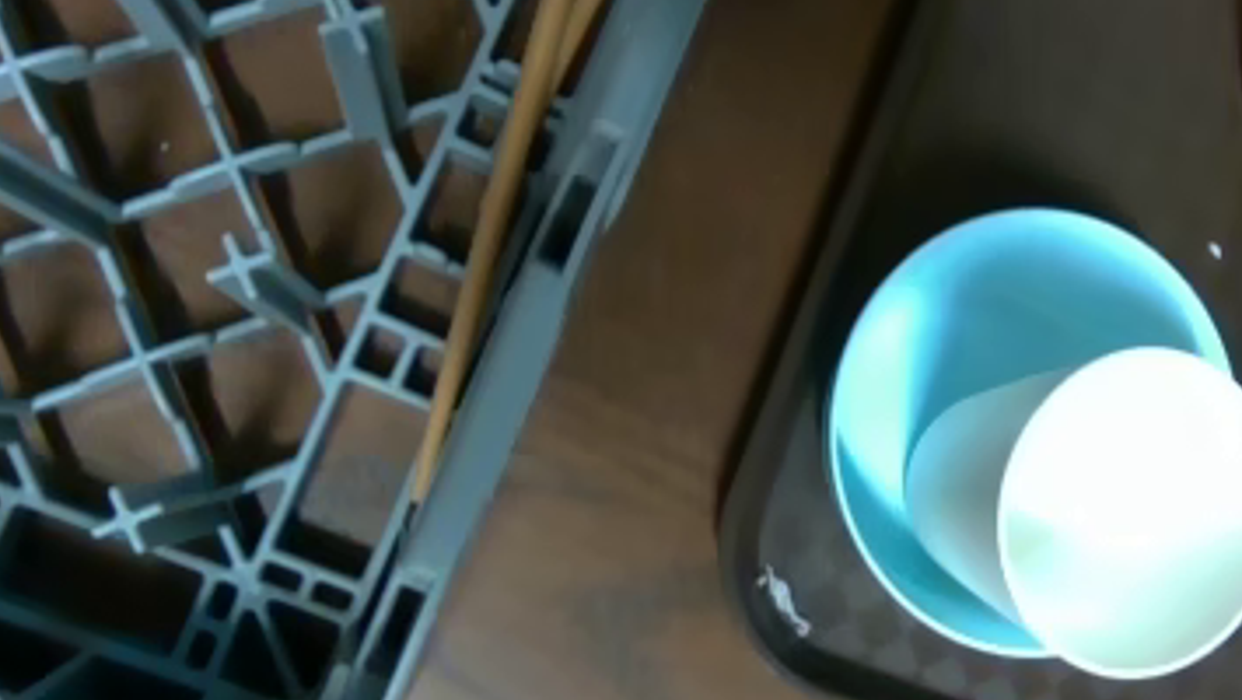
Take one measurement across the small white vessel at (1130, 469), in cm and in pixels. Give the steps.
Physical size ~ 7.5 cm
Endpoints: (1011, 613), (1217, 366)
Size in pixels = sqrt((1217 - 1011)**2 + (613 - 366)**2) = 322 px
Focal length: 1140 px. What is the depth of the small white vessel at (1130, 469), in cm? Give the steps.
Depth = focal length * physical size / size in pixels = 1140 * 7.5 / 322 = 26.6 cm
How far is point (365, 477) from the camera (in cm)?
30.5
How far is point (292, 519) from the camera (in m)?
0.299
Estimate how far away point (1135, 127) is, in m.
0.359
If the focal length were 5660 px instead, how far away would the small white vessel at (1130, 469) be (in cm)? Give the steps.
Depth = focal length * physical size / size in pixels = 5660 * 7.5 / 322 = 131.8 cm
